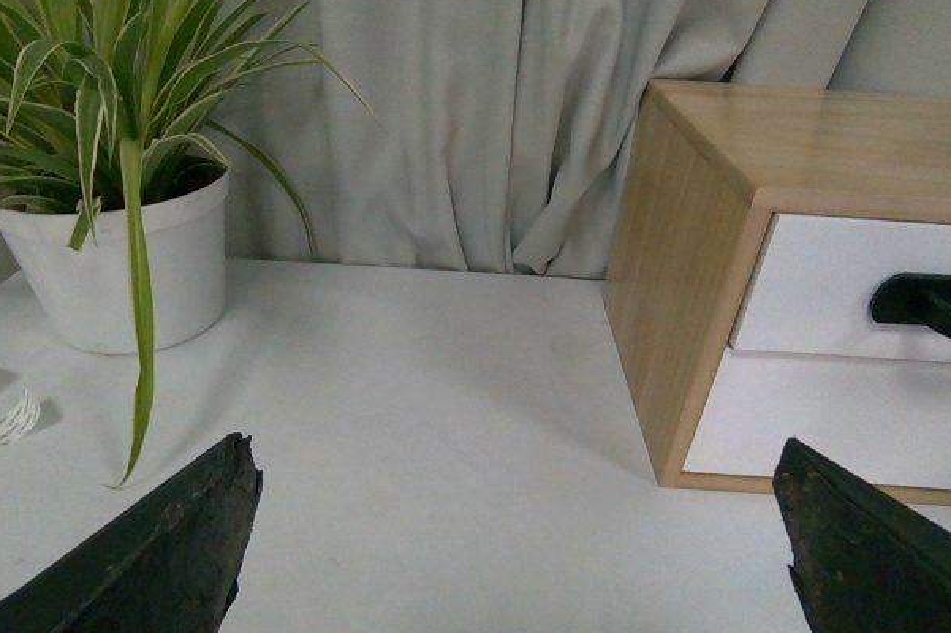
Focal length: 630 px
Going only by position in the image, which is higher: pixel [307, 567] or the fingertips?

the fingertips

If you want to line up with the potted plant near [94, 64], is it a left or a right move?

left

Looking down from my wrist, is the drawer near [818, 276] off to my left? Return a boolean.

false

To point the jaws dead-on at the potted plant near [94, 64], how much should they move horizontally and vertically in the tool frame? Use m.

0.186 m left; 0.033 m up

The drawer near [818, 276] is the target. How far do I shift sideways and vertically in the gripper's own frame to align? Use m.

0.181 m right; 0.063 m down

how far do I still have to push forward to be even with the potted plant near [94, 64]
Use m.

0.262 m

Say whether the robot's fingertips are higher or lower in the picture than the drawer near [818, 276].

lower

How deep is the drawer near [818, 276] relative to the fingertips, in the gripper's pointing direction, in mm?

218 mm

